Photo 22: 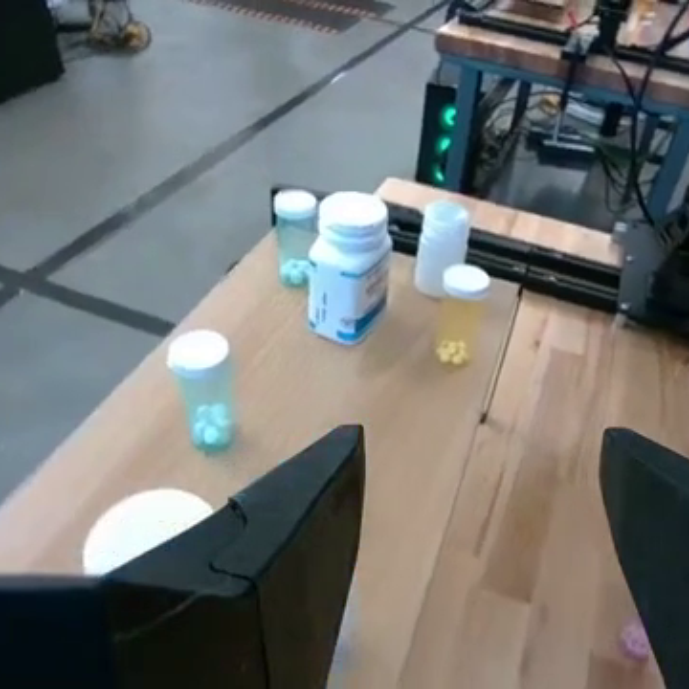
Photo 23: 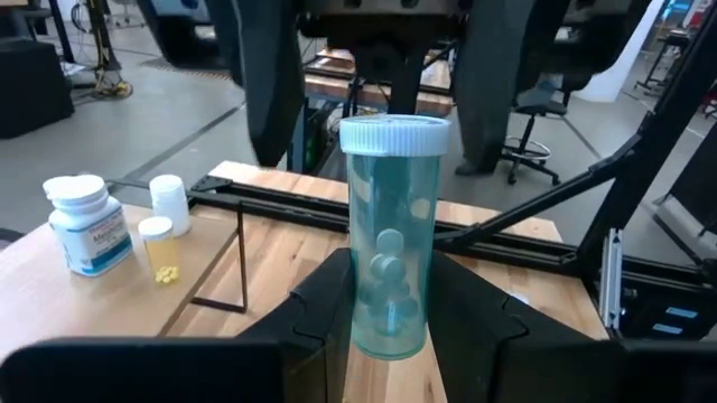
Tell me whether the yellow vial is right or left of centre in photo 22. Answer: right
